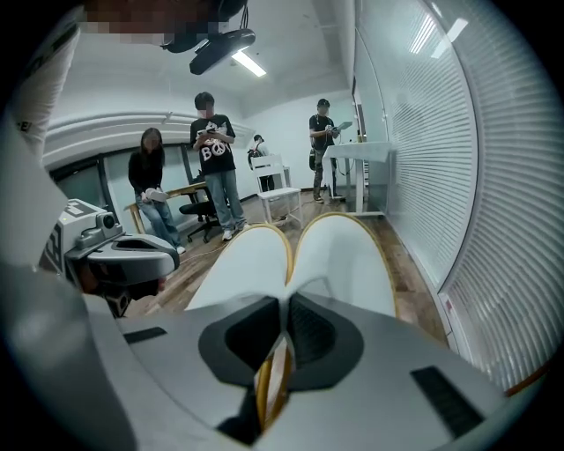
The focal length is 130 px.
(1) Can you tell if the spot at (278, 127) is closer to the camera than the spot at (379, 218)?
[A] No [B] Yes
Solution: A
(2) How far into the scene is the spot at (353, 146), counting from the camera?
[A] 3.70 metres [B] 2.39 metres [C] 1.55 metres [D] 1.00 metres
Solution: D
(3) Okay, the spot at (226, 195) versus the spot at (316, 183): which one's closer to the camera?
[A] the spot at (226, 195) [B] the spot at (316, 183)
Solution: A
(4) Can you tell me whether the spot at (204, 149) or the spot at (174, 228) is closer to the camera?
[A] the spot at (204, 149) [B] the spot at (174, 228)
Solution: A
(5) Straight-line distance, the spot at (174, 228) to the spot at (204, 149)?
[A] 2.09 metres [B] 0.97 metres
Solution: B
(6) Q: distance between the spot at (353, 146) and the spot at (278, 127)?
[A] 2.87 metres [B] 1.41 metres
Solution: A
